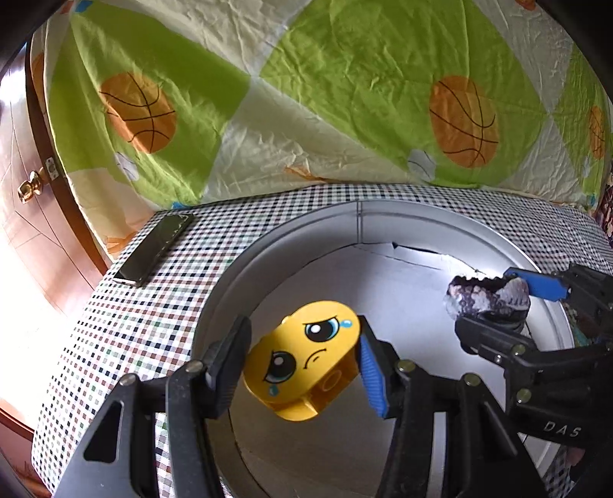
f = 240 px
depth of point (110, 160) Roughly 300 mm.
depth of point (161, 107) Roughly 249 mm.
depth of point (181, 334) Roughly 198 mm.
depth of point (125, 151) Roughly 284 mm.
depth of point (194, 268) Roughly 266 mm.
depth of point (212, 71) Roughly 231 mm.
